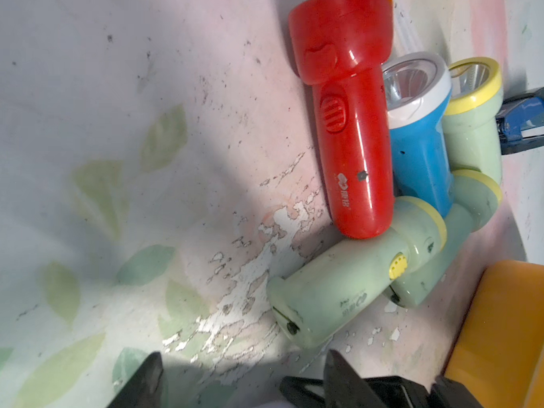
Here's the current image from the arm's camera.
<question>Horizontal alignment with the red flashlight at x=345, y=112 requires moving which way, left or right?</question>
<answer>Right, that's it.</answer>
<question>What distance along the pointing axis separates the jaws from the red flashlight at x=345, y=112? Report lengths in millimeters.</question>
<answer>About 72 mm along the axis.</answer>
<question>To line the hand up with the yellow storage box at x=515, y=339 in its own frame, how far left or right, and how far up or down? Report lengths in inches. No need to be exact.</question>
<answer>Move 12 in right and 7 in down.</answer>
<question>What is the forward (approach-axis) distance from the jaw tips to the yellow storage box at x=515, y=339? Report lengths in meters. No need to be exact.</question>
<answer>Approx. 0.13 m.</answer>
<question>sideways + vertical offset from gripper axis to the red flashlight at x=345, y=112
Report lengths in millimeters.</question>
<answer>Move 49 mm right and 66 mm up.</answer>
